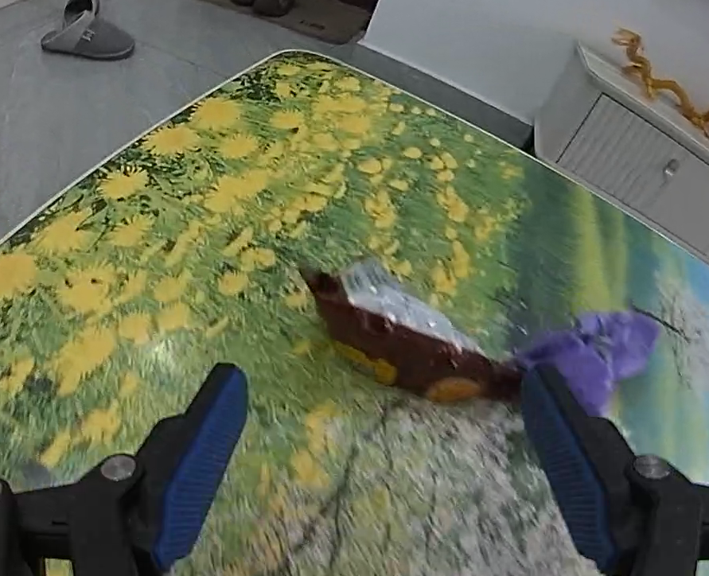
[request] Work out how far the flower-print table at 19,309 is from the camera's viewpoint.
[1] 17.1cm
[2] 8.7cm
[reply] 1
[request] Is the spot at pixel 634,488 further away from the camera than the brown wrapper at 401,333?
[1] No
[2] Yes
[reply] 1
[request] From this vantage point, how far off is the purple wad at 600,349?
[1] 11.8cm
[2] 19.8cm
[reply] 2
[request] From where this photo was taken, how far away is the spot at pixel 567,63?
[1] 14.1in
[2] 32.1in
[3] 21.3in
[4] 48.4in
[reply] 4
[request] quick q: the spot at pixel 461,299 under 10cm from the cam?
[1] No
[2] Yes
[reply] 1
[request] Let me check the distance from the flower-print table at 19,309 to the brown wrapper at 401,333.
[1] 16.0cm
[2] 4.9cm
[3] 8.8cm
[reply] 1
